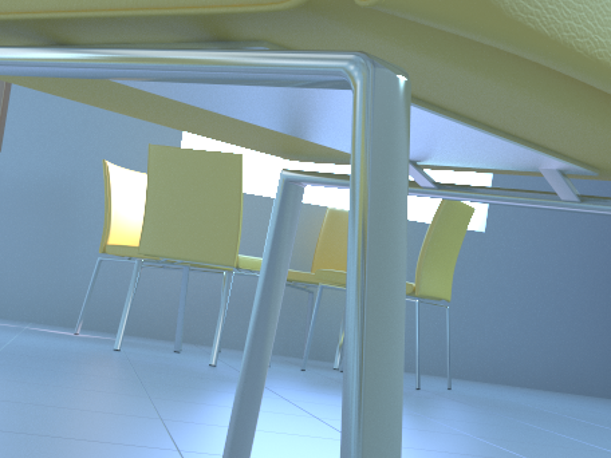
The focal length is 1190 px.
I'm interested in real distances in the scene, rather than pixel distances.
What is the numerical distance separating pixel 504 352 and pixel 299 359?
103 cm

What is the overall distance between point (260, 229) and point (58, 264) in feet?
2.97

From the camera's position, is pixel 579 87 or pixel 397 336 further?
pixel 579 87

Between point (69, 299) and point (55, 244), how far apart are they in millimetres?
247

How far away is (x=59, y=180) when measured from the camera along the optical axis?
5298 millimetres

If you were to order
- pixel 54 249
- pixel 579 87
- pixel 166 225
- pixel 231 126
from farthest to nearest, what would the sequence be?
pixel 54 249
pixel 166 225
pixel 231 126
pixel 579 87

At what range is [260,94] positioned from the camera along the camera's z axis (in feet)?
2.02

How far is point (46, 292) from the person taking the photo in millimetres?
5268

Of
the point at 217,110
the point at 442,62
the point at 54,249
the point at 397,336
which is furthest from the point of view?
the point at 54,249

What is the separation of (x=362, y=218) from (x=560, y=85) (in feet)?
0.55

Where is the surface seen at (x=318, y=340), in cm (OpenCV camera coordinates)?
(6, 52, 548)

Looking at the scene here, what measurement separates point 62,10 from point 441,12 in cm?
18

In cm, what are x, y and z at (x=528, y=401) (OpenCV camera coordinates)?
(85, 65, 445)

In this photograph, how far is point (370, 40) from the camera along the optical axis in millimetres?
465

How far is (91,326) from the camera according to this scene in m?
5.30

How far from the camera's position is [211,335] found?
17.7 ft

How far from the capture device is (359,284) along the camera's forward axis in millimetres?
390

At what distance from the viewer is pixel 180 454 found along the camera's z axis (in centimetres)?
167

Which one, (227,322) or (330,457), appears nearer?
(330,457)

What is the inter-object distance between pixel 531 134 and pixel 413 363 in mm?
4999

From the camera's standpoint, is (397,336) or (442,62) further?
(442,62)

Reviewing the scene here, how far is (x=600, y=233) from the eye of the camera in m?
5.75

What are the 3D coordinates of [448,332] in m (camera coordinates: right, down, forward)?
(0.54, 0.40, 4.49)
